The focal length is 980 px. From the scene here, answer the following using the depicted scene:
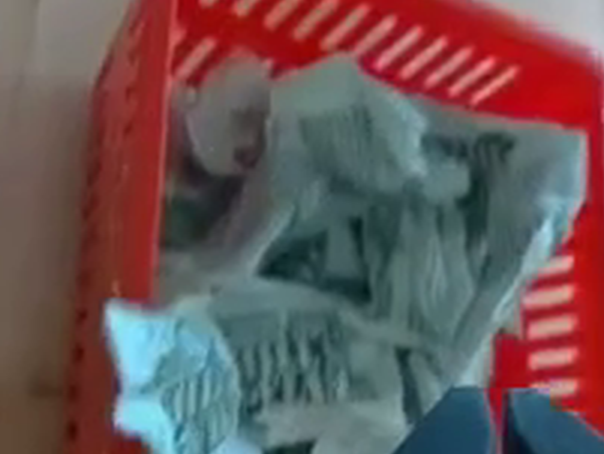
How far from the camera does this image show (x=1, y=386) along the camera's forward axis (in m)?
0.189

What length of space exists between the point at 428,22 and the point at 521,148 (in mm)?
37

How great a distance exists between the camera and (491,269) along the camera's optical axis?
0.180 meters

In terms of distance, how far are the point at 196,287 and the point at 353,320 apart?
0.029 metres

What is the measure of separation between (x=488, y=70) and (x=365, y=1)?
0.036 m

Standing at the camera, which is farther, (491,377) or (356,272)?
(491,377)

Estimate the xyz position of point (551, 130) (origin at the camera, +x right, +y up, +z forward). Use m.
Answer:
(0.049, 0.019, 0.190)

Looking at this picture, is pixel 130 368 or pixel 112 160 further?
pixel 112 160

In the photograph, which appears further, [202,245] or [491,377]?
[491,377]

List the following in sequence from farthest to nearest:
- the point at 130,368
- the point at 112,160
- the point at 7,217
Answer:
the point at 7,217
the point at 112,160
the point at 130,368

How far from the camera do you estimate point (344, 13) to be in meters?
0.200

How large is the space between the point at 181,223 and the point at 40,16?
0.059 metres

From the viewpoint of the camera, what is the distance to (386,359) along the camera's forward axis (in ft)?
0.590

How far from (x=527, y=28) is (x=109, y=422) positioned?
125mm

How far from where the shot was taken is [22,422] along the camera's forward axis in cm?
18.9

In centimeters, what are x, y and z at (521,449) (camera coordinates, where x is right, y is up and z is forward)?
(2.0, -2.0, 8.7)

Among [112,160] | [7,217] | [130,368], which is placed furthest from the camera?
[7,217]

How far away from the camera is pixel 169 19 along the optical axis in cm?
16.2

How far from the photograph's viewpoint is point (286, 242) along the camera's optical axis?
0.594 ft

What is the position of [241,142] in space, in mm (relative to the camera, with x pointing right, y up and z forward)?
(-11, 16, 191)

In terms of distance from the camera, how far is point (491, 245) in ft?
0.593

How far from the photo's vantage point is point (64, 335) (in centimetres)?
19.8
